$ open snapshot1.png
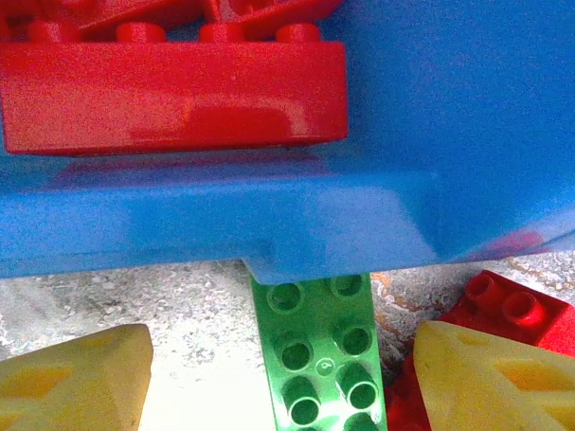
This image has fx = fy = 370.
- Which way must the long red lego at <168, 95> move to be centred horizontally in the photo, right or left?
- right
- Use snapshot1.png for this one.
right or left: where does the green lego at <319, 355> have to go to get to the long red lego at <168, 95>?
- left
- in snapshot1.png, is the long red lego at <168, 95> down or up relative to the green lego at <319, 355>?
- up
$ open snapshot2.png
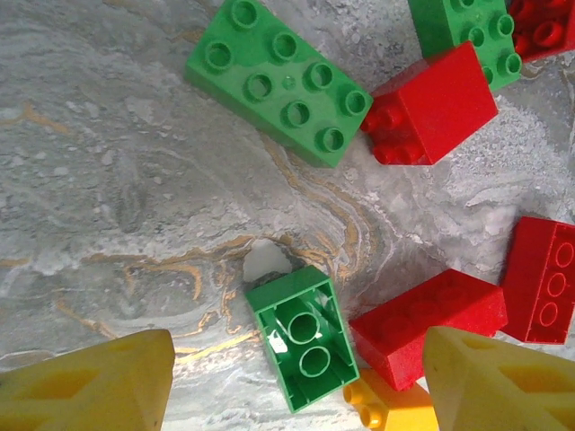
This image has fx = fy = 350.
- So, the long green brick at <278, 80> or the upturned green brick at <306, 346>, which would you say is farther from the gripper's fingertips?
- the long green brick
